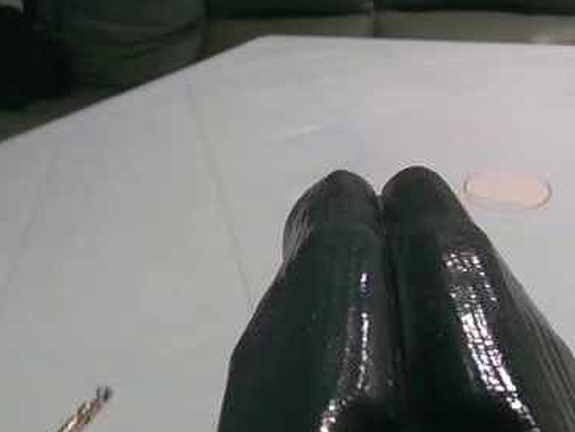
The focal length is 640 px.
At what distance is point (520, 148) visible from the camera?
0.425m

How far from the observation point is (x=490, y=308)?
0.064 metres

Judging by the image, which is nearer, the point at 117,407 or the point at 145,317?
the point at 117,407

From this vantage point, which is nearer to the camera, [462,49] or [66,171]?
[66,171]

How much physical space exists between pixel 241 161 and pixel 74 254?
0.464 feet

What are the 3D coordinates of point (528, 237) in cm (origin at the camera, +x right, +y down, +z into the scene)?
(12.1, 1.1, 31.8)

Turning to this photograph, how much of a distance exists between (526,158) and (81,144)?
0.324 meters

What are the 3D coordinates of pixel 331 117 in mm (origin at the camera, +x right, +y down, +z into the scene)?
(36, -80, 513)

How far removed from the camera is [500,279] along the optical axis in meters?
0.068

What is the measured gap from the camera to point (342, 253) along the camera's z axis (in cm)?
7.2

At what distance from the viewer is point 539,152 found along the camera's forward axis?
0.417 metres

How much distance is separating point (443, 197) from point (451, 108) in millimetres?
452

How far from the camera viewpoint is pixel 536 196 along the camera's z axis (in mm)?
358

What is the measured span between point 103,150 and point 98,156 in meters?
0.015

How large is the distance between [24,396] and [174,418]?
2.30 inches

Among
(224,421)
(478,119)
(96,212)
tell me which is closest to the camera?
(224,421)

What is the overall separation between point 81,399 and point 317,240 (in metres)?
0.188

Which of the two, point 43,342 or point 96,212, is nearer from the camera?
point 43,342

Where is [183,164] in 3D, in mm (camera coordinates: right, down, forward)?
(-71, -36, 440)

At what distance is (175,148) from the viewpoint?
47.1 cm

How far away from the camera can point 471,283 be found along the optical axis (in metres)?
0.067

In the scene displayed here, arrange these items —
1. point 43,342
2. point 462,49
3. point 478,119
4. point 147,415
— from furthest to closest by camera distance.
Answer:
1. point 462,49
2. point 478,119
3. point 43,342
4. point 147,415

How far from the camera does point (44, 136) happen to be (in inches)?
20.37
